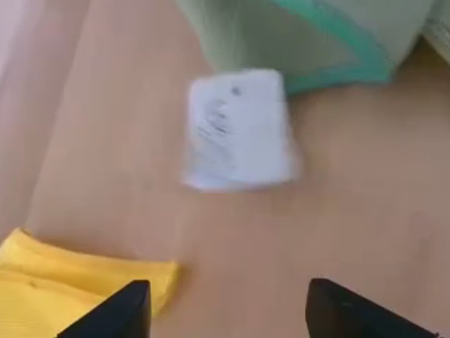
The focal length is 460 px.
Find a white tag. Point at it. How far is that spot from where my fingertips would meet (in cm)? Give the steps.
Where the fingertips would meet: pixel (226, 306), depth ≈ 11.0 cm
White tag: pixel (242, 158), depth ≈ 16.5 cm
Forward = object depth - fingertip depth = 16.5 - 11.0 = 5.5 cm
Right of the fingertips ≈ 1.1 cm
Down from the fingertips ≈ -4.3 cm
Total distance = √(forward² + right² + down²) = √(5.5² + 1.1² + (-4.3)²) = 7.1 cm
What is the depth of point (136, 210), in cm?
21.4
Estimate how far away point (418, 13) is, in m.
0.143
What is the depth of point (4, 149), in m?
0.258
